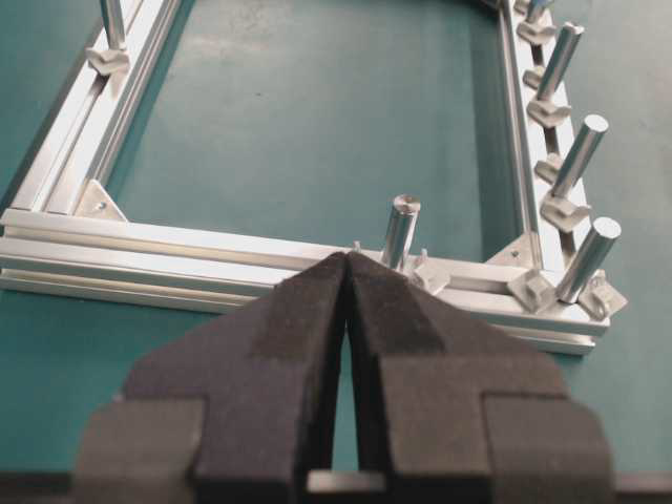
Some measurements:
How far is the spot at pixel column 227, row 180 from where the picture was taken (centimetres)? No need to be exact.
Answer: Its depth is about 41 centimeters.
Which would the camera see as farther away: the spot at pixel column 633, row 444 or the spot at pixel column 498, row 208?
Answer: The spot at pixel column 498, row 208 is farther.
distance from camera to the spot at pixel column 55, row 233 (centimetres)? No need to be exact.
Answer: It's 34 centimeters away.
